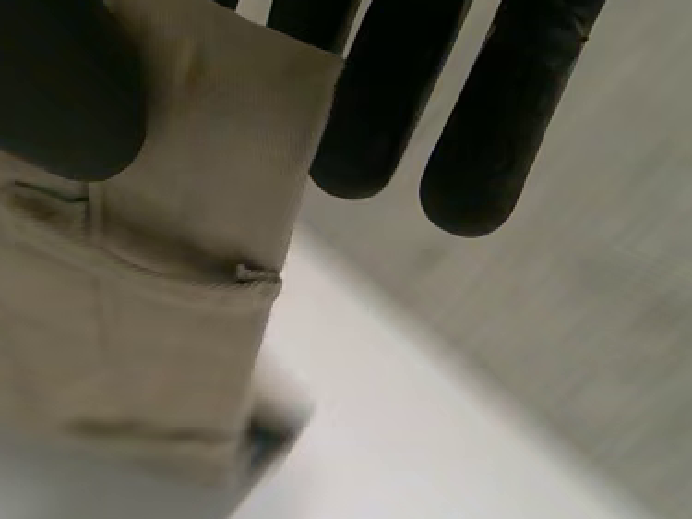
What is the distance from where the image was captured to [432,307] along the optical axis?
2.410 ft

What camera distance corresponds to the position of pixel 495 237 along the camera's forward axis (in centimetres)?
70.4

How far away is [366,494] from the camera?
1.505ft

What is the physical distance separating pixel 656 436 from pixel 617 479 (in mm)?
53

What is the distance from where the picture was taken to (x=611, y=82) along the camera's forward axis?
646mm

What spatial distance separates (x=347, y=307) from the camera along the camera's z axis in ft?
2.176

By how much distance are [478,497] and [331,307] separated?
0.196m

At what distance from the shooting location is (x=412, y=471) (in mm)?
511

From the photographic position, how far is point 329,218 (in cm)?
75.0

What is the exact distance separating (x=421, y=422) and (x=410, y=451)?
49mm

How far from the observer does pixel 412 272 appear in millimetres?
735

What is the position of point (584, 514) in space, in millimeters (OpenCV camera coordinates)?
(186, 201, 619)

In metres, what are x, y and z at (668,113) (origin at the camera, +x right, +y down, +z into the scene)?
(0.266, -0.123, 0.638)

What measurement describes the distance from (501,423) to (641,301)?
0.162m

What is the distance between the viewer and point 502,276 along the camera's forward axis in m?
0.708

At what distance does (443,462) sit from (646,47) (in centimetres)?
37.9

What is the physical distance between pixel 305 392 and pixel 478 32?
36.8 centimetres

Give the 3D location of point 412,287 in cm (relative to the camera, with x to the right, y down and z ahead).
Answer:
(6.3, 2.6, 73.8)
